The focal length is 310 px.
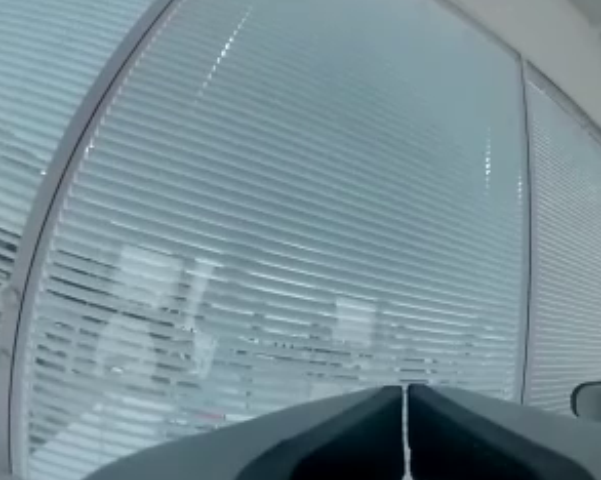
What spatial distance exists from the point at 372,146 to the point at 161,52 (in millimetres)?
506

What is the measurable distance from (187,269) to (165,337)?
120 mm

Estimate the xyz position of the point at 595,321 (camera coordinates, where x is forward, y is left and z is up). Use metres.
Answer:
(0.775, -1.066, -0.316)

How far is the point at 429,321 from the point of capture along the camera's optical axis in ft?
2.088

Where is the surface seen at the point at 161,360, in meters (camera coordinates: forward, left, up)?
(0.519, 0.243, -0.196)

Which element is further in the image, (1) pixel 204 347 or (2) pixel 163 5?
(2) pixel 163 5

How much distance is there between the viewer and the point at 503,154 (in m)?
0.804

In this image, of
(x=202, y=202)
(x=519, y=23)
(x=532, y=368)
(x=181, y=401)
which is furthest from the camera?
(x=519, y=23)

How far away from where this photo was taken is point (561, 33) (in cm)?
116.6

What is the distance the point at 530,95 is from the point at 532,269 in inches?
28.78

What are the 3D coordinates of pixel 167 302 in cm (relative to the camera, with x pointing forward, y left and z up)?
(54.0, 23.0, -10.3)

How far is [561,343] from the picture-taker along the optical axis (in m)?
0.707

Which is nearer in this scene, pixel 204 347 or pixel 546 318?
pixel 204 347

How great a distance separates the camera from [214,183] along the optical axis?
0.599 m

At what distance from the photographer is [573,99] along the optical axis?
1.022 meters

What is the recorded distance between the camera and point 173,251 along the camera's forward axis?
559 mm

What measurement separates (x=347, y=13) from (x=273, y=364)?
901mm

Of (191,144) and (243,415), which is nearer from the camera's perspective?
(243,415)

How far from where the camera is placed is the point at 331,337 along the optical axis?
1.929ft

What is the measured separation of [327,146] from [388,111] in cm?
20.8

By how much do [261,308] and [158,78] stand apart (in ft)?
1.629

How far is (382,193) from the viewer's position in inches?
26.62

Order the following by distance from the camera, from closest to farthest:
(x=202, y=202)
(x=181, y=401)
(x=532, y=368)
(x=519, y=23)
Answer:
1. (x=181, y=401)
2. (x=202, y=202)
3. (x=532, y=368)
4. (x=519, y=23)
